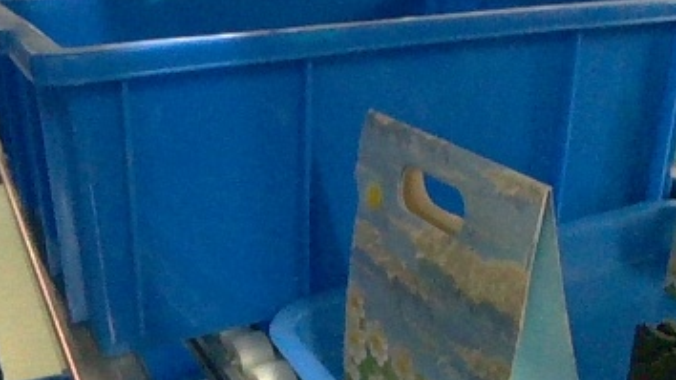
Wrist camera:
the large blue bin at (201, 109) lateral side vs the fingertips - left
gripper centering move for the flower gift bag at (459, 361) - right 7.4 centimeters / down 14.9 centimeters
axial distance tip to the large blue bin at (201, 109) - 29.0 centimeters
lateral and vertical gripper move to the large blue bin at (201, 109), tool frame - left 3.5 centimeters / down 10.0 centimeters
